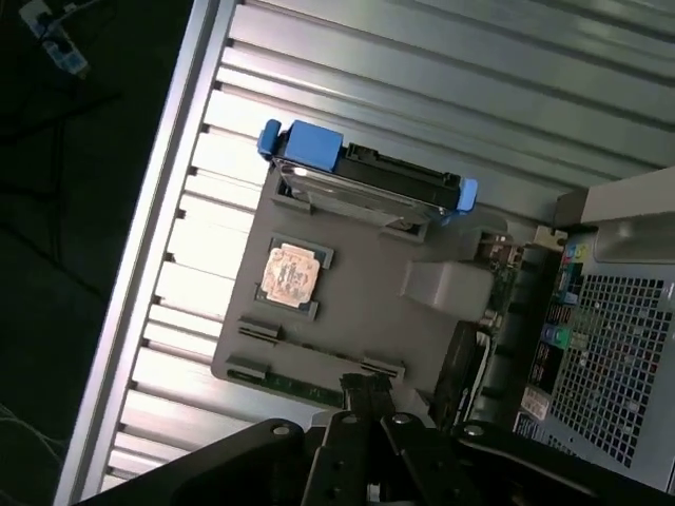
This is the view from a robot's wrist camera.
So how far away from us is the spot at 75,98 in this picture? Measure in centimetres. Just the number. 116.9
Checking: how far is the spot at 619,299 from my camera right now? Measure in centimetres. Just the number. 27.7
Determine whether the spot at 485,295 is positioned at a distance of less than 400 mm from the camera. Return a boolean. True
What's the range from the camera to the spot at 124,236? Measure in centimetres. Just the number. 116.2
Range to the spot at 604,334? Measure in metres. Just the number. 0.278
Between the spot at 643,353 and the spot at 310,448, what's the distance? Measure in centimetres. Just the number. 23.5
